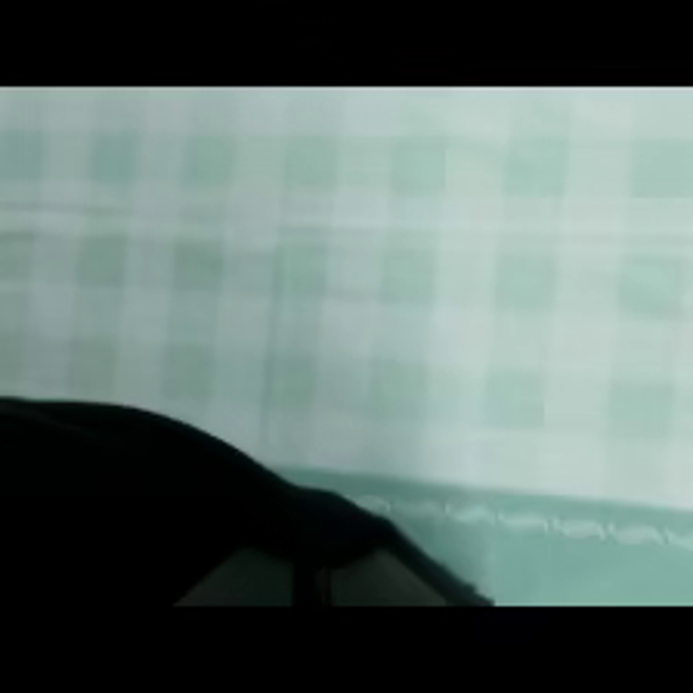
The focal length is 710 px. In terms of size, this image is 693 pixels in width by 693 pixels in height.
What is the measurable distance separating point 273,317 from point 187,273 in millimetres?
72

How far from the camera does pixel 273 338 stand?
501 millimetres

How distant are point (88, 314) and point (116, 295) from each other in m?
0.026

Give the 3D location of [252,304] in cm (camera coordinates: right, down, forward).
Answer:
(-3.5, -5.7, 50.4)

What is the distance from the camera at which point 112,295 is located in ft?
1.722

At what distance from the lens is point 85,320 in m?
0.529

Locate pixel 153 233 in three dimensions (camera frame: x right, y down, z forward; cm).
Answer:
(-10.8, -11.1, 51.9)

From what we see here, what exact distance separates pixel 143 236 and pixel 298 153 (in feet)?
0.419

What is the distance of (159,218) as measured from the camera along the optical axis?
518 millimetres

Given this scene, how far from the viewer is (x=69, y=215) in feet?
1.744

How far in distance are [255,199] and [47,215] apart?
0.161 m

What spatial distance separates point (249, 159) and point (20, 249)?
0.188 meters

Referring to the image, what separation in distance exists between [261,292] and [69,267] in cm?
15.0

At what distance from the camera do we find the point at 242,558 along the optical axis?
0.153 m

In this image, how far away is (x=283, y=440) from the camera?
0.501 metres

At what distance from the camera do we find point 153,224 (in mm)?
519

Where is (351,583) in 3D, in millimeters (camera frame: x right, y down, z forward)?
(10, 40, 142)

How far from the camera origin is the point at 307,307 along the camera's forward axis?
49.6 centimetres
